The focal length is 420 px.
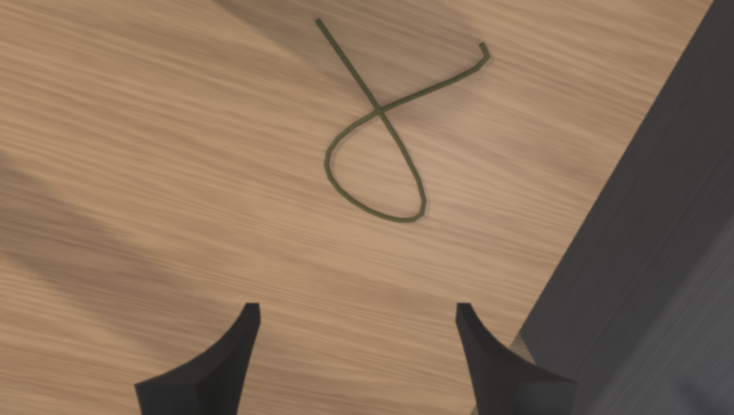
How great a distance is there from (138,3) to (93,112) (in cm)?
7.8

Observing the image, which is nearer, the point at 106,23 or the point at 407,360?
the point at 106,23

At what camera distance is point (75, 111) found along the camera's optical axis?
280 millimetres

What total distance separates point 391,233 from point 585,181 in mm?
149

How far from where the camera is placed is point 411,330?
1.190 ft

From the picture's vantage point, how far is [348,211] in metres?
0.316

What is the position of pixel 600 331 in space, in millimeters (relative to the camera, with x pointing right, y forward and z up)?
(404, 730, -215)

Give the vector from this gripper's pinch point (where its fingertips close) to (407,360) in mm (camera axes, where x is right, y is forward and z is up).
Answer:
(39, 236, -102)

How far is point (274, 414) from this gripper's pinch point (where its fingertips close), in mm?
314

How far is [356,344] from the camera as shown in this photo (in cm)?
36.6

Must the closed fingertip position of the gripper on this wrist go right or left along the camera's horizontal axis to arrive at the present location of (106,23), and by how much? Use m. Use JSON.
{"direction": "left", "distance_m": 0.158}

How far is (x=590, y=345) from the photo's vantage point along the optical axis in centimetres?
74.2

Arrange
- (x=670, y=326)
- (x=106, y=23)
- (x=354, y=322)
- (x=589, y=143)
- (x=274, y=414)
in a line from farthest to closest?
(x=670, y=326)
(x=274, y=414)
(x=354, y=322)
(x=589, y=143)
(x=106, y=23)

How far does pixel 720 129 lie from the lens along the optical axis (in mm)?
619

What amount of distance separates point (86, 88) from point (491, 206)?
11.43 inches

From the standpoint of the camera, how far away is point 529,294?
1.155 feet

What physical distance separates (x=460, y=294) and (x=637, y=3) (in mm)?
237

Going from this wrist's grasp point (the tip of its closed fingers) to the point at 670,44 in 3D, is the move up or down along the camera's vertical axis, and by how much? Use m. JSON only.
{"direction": "up", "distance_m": 0.141}

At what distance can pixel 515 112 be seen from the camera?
0.291m

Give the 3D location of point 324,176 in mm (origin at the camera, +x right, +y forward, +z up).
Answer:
(-31, 304, 22)

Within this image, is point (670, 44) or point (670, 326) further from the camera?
point (670, 326)

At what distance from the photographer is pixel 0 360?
360mm

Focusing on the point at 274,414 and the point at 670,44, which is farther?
the point at 274,414

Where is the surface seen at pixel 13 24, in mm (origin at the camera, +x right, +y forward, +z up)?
(-216, 258, 112)

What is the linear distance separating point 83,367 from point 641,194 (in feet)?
2.698

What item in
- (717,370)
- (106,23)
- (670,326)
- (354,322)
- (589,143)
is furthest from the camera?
(670,326)

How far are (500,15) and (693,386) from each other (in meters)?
0.572
